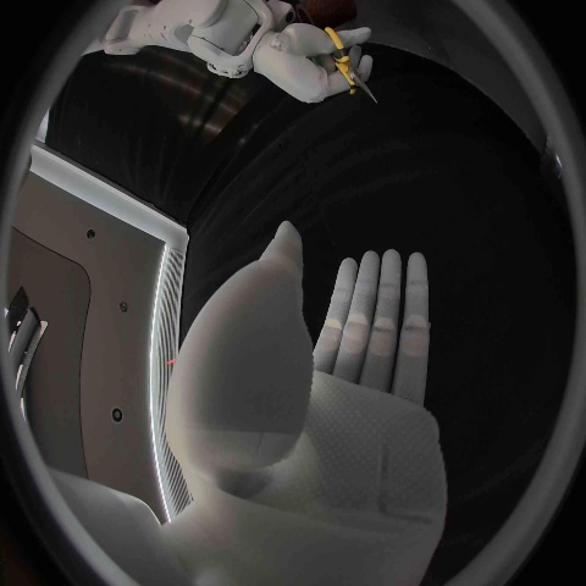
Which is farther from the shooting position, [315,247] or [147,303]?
[147,303]

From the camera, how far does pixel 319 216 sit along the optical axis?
0.530 meters

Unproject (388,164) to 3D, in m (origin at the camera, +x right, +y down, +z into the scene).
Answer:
(0.298, -0.324, 0.413)

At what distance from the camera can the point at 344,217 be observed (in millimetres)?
475

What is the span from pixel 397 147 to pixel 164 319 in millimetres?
1573

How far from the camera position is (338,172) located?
51.6 cm

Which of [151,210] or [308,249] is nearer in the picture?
[308,249]

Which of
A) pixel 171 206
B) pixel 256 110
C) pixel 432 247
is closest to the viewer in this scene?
pixel 432 247

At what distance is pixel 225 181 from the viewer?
1053 mm

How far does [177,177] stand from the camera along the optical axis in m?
1.004

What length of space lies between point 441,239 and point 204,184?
1.497 m

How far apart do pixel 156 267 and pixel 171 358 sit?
23.02 inches

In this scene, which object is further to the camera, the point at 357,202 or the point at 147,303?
the point at 147,303

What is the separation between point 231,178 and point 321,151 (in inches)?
28.46

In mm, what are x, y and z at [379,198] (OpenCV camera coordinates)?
(248, -221, 418)

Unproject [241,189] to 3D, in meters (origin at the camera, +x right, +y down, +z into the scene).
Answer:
(-0.314, -0.490, 0.887)

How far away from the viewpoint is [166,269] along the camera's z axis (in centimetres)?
112.8

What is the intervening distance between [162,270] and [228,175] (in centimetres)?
80.4

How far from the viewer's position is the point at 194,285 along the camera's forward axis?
1.039 m

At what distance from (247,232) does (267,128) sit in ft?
1.990

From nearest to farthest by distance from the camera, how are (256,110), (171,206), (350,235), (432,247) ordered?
(432,247) < (350,235) < (256,110) < (171,206)

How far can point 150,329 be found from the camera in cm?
94.0

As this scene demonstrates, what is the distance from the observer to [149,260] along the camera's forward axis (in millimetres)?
1016
